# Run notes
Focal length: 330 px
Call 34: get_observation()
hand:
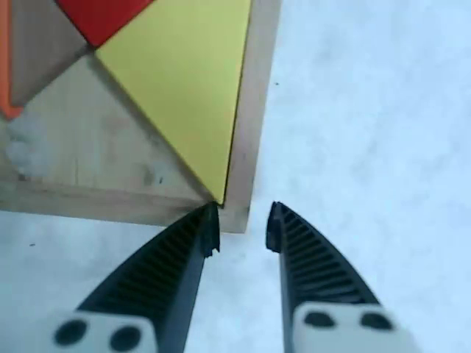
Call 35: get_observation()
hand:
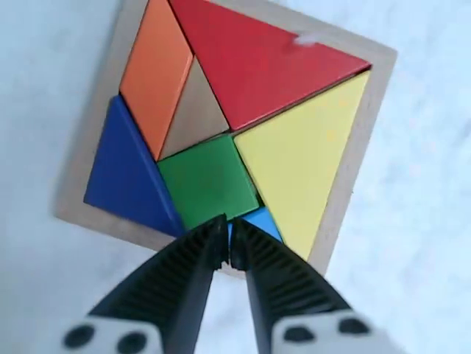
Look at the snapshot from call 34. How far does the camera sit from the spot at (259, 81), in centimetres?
Approx. 11.3cm

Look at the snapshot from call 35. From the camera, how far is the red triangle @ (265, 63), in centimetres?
Approx. 14.0cm

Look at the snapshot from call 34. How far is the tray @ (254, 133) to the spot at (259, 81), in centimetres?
Approx. 1.8cm

